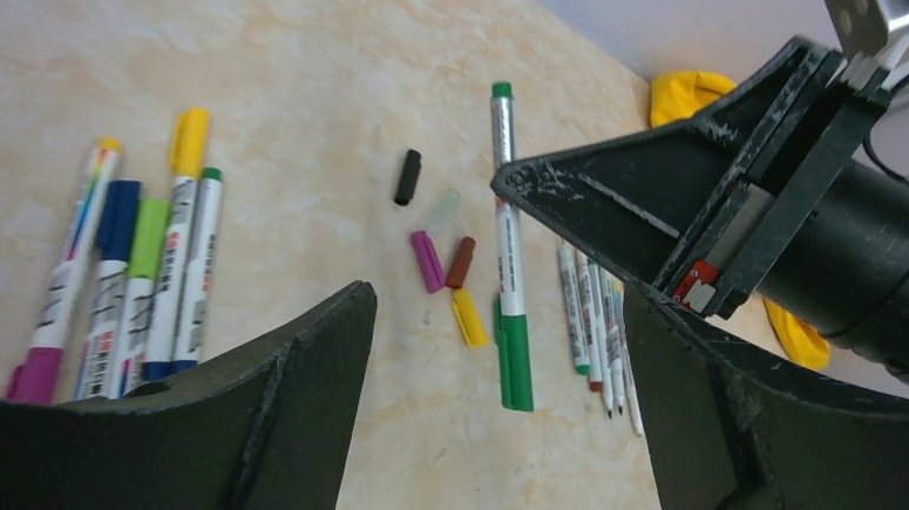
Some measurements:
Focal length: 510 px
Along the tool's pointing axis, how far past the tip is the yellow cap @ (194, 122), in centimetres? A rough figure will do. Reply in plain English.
The approach depth from the fingertips to the yellow cap @ (194, 122) is about 13 cm.
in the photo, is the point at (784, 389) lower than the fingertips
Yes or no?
Yes.
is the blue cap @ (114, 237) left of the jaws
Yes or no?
yes
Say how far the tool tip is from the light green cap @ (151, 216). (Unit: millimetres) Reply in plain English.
Measured at the fingertips, my distance to the light green cap @ (151, 216) is 185 mm.
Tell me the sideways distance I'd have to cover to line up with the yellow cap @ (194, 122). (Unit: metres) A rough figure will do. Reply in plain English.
In the left-right direction, the yellow cap @ (194, 122) is displaced from the claw by 0.16 m to the left.
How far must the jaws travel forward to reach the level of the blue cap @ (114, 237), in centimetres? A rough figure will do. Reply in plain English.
Along the tool axis, the blue cap @ (114, 237) sits beyond the tool tip by 6 cm.
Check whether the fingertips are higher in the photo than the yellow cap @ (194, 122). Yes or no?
No.
